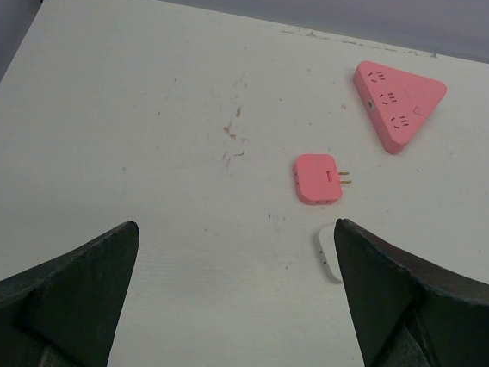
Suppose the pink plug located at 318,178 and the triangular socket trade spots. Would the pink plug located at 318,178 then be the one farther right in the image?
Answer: yes
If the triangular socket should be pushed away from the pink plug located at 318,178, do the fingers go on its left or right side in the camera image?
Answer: left
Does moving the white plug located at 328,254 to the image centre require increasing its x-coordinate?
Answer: no
